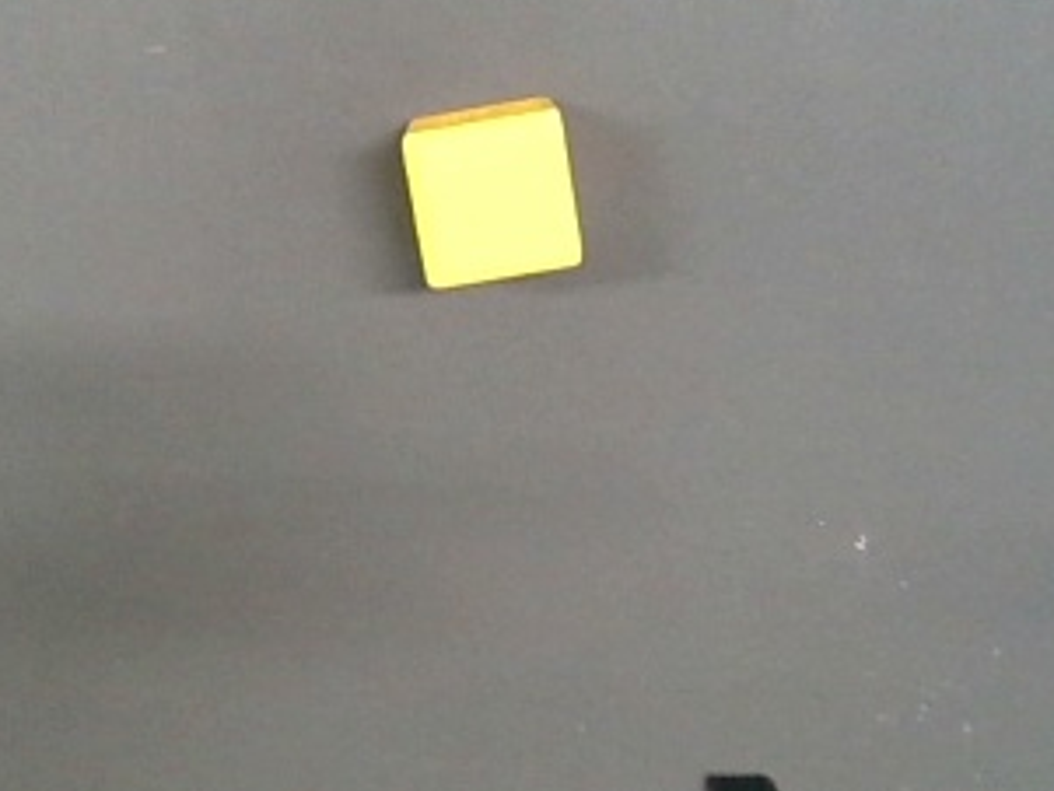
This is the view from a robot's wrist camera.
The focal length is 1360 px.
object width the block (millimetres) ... 53
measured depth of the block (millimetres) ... 418
